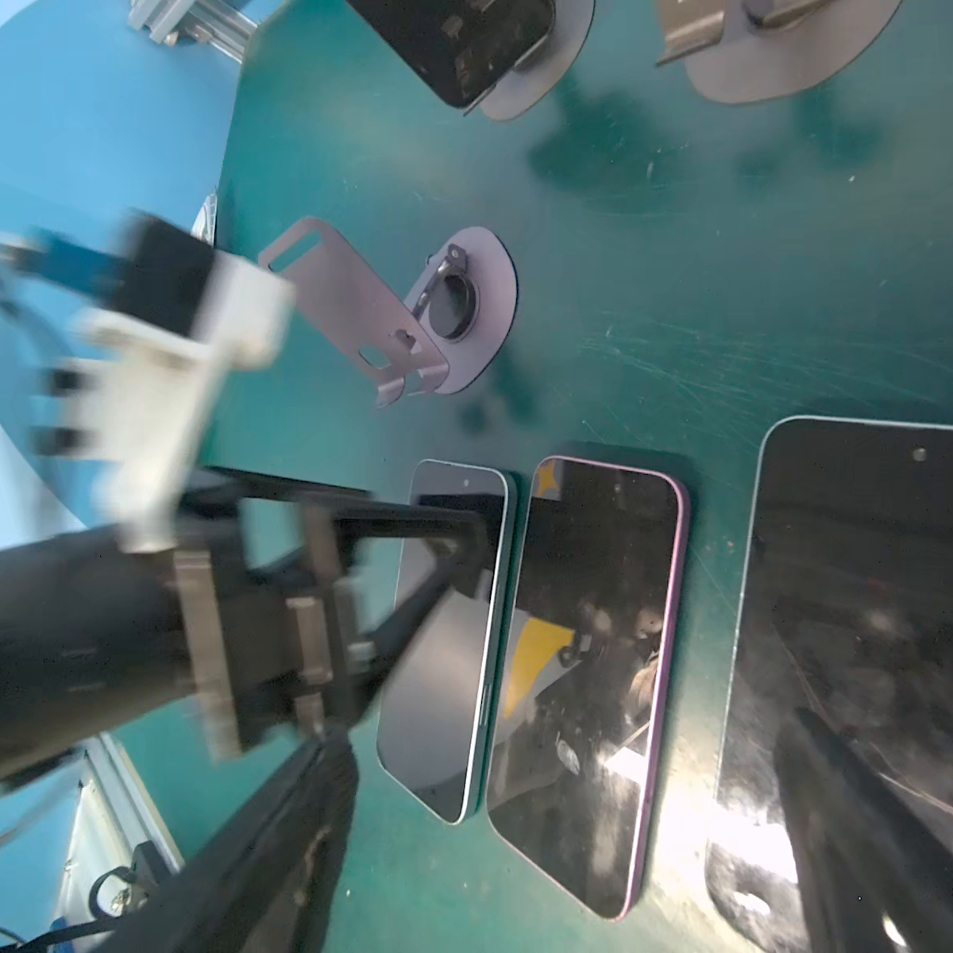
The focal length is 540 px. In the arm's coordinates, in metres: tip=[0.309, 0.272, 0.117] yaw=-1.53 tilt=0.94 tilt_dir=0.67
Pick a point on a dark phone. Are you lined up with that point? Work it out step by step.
Dark phone: at (463, 41)
Spot straight below the gripper: (741, 670)
Offset right in the image ≈ -0.089 m
Offset up in the image ≈ 0.251 m
Image right, in the arm's axes = (cos(yaw), sin(yaw)) = (cos(-1.53), sin(-1.53)) = (0.041, -0.999)
Image up, in the arm's axes = (-sin(yaw), cos(yaw)) = (0.999, 0.041)
Move = offset right * image right + offset up * image up = -0.089 * (0.041, -0.999) + 0.251 * (0.999, 0.041) = (0.247, 0.099) m
New position = tip + move = (0.309, 0.272) + (0.247, 0.099) = (0.556, 0.371) m
Distance to move = sqrt(0.247^2 + 0.099^2) = 0.266 m
Lined up (within 0.02 m)? 0.266 >= 0.02, so no
